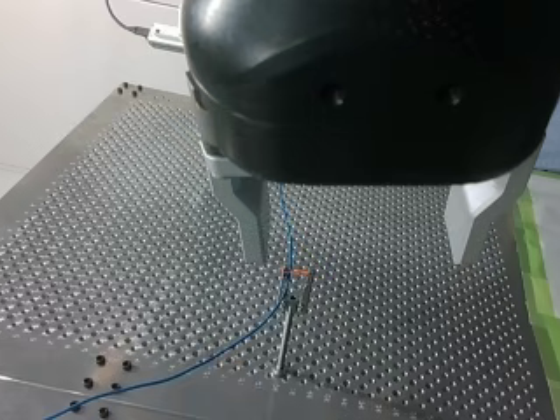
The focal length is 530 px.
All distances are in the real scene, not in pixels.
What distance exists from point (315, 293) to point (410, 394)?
188 millimetres

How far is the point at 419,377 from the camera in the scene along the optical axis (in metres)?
0.632

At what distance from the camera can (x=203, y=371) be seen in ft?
2.000

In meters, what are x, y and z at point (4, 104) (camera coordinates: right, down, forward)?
(-0.891, -0.342, 1.819)

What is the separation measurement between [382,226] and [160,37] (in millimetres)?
436

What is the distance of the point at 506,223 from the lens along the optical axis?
3.004 feet

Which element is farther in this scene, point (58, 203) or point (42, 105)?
point (42, 105)

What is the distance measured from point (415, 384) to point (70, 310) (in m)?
0.425

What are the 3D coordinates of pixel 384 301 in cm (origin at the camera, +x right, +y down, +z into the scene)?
(14.5, 12.8, 72.8)

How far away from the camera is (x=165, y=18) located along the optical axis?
59.37 inches

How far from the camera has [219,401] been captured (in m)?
0.581

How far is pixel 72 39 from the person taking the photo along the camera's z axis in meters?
1.617

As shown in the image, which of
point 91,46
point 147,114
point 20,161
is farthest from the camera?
point 20,161

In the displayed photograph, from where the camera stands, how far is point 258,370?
619 millimetres

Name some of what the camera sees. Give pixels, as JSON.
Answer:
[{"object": "blue cable", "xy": [282, 210]}, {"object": "post clip", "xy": [294, 284]}]

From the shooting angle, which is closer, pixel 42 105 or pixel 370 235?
pixel 370 235

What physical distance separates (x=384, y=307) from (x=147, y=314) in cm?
31.0

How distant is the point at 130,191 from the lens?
86.6 centimetres
